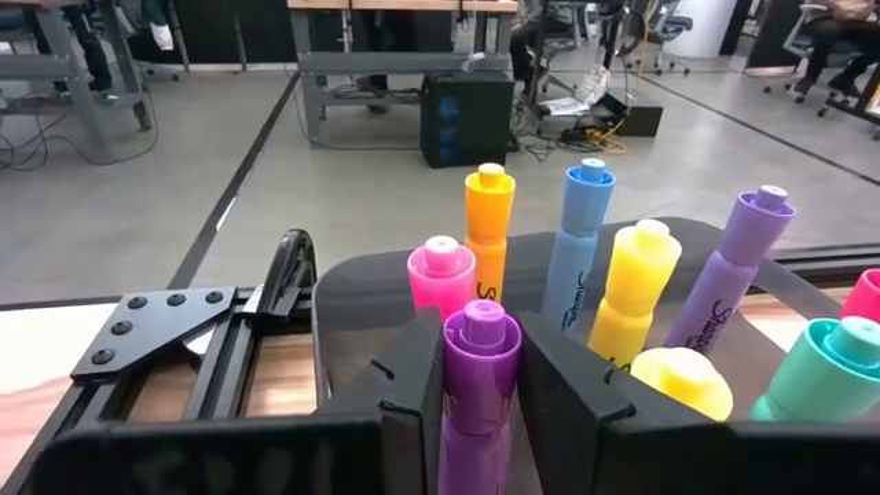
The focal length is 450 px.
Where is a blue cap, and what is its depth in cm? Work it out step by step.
Pixel: (591, 180)
Opposite edges: (582, 235), (593, 159)
Size in the image = sqrt((593 - 582)**2 + (235 - 159)**2) = 77 px
True size ~ 3.0 cm
Distance = focal length * true size / size in the image = 450 * 3.0 / 77 = 17.5 cm
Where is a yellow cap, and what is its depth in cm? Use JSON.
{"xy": [677, 370], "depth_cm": 8.6}
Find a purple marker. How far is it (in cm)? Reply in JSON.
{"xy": [762, 215], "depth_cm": 15.5}
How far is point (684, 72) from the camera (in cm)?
487.9
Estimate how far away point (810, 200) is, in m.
2.406
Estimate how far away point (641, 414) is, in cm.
6.1
